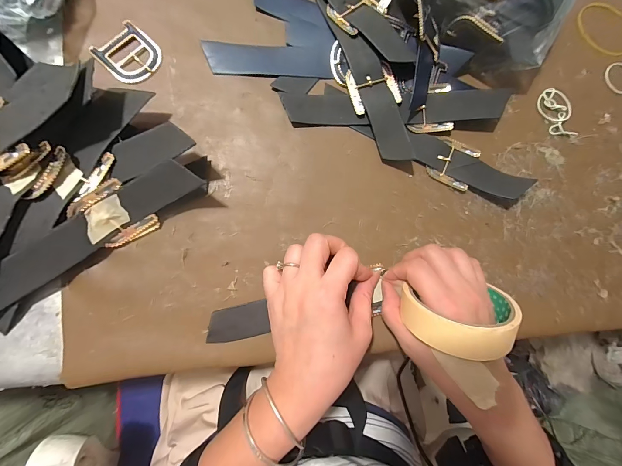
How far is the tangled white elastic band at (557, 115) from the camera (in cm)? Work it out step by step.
Edges: (550, 88), (560, 136)
Actual size ~ 5.5 cm
Size in pixels = sqrt((560 - 550)**2 + (136 - 88)**2) = 49 px
Focal length ~ 290 px
Depth = focal length * actual size / size in pixels = 290 * 5.5 / 49 = 32.6 cm
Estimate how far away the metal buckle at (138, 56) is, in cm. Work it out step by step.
Edges: (89, 48), (162, 60)
Actual size ~ 6.9 cm
Size in pixels = sqrt((162 - 89)**2 + (60 - 48)**2) = 74 px
Depth = focal length * actual size / size in pixels = 290 * 6.9 / 74 = 27.0 cm
